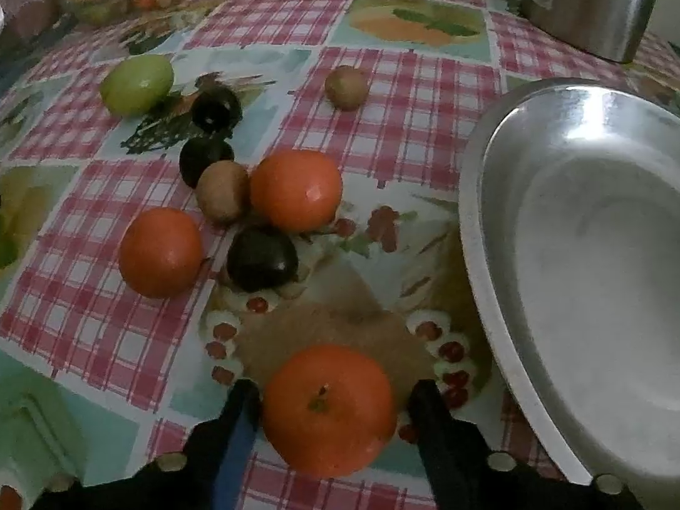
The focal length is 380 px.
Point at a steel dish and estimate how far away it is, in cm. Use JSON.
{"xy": [483, 210], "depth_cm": 12.6}
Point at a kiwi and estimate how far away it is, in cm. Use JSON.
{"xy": [223, 190], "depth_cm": 14.8}
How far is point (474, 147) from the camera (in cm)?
13.4
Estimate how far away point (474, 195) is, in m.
0.123
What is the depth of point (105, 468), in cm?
12.0
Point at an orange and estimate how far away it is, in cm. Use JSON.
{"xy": [329, 410], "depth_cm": 9.7}
